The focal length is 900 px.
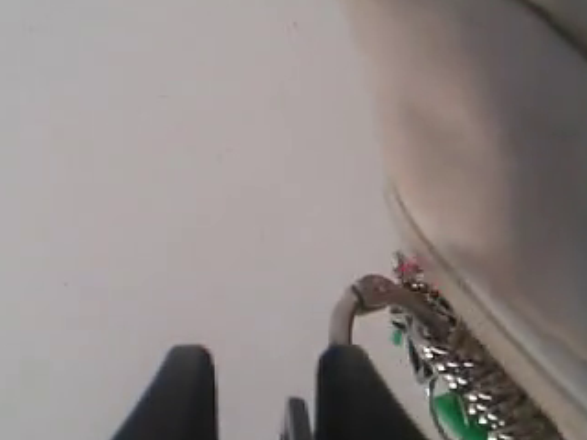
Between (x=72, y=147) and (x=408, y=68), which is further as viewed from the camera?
(x=72, y=147)

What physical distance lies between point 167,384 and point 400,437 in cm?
2.8

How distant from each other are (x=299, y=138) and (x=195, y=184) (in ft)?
0.161

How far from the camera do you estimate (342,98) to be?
1.063 ft

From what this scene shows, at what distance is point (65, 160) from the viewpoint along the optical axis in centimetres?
38.1

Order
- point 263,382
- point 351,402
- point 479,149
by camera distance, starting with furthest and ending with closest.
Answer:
point 263,382
point 479,149
point 351,402

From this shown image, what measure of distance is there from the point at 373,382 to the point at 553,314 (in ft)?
0.172

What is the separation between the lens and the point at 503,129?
0.495 feet

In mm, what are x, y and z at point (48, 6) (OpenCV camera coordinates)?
(-104, -91, 376)

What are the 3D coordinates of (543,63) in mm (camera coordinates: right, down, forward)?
(42, -26, 153)

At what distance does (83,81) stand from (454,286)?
0.822 ft

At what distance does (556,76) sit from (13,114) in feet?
0.954

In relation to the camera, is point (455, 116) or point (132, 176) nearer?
point (455, 116)

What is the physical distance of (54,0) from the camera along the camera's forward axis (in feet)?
1.229

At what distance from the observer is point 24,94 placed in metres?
0.386

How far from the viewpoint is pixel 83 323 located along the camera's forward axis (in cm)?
38.5

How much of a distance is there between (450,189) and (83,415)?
0.903 feet

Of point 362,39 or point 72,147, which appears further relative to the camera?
point 72,147

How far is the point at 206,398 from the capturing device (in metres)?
0.102

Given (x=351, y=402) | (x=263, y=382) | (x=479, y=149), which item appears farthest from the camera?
(x=263, y=382)

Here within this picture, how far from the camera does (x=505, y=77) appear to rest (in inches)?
5.98

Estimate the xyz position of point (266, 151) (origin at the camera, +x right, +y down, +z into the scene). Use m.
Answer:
(-0.010, -0.026, 0.340)

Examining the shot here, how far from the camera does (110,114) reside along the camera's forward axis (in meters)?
0.368
